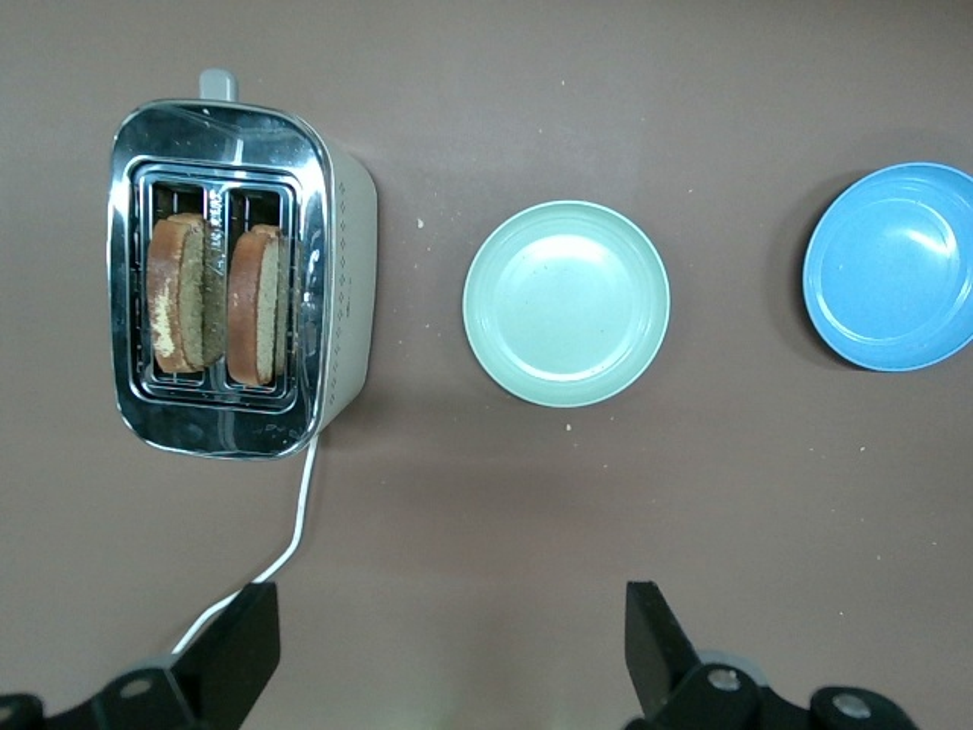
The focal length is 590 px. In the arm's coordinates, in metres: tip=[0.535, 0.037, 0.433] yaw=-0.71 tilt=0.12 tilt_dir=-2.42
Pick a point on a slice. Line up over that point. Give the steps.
Slice: pixel (251, 307)
Going straight down, the gripper lands at: (487, 345)
Gap right in the image ≈ -0.143 m
Gap up in the image ≈ 0.060 m
Image right, in the arm's axes = (cos(yaw), sin(yaw)) = (cos(-0.71), sin(-0.71)) = (0.758, -0.652)
Image up, in the arm's axes = (-sin(yaw), cos(yaw)) = (0.652, 0.758)
Move = gap right × image right + gap up × image up = -0.143 × (0.758, -0.652) + 0.060 × (0.652, 0.758) = (-0.069, 0.139) m
Goal = tip + move = (0.535, 0.037) + (-0.069, 0.139) = (0.466, 0.176) m
Distance to move = √((-0.069)² + 0.139²) = 0.155 m
Lined up to begin with (within 0.02 m)? 0.155 ≥ 0.02, so no
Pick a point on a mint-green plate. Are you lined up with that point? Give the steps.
Mint-green plate: pixel (566, 297)
Going straight down, the gripper lands at: (487, 345)
Gap right in the image ≈ 0.078 m
Gap up in the image ≈ 0.044 m
Image right, in the arm's axes = (cos(yaw), sin(yaw)) = (cos(-0.71), sin(-0.71)) = (0.758, -0.652)
Image up, in the arm's axes = (-sin(yaw), cos(yaw)) = (0.652, 0.758)
Move = gap right × image right + gap up × image up = 0.078 × (0.758, -0.652) + 0.044 × (0.652, 0.758) = (0.088, -0.018) m
Goal = tip + move = (0.535, 0.037) + (0.088, -0.018) = (0.623, 0.019) m
Distance to move = √(0.088² + (-0.018)²) = 0.090 m
Lined up (within 0.02 m)? 0.090 ≥ 0.02, so no
